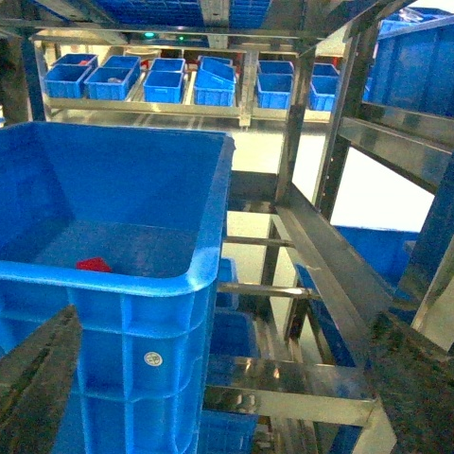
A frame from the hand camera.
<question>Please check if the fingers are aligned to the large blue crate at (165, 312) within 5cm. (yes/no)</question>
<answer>no</answer>
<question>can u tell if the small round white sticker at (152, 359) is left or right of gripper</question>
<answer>left</answer>
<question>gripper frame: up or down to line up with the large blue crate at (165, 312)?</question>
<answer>down</answer>
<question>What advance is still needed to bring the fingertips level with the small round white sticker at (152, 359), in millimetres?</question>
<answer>70</answer>
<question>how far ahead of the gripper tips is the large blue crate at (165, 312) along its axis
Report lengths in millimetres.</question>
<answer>71</answer>
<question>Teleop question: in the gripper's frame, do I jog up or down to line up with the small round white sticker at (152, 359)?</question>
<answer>down</answer>
